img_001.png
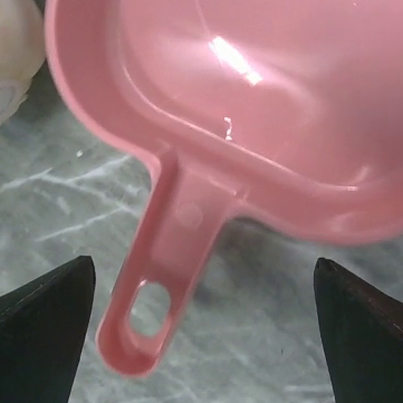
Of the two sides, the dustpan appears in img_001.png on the right.
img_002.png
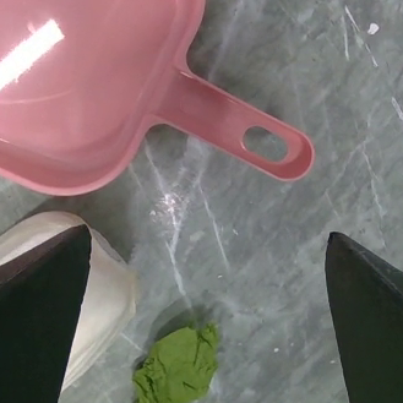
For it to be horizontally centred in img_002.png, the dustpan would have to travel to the right.
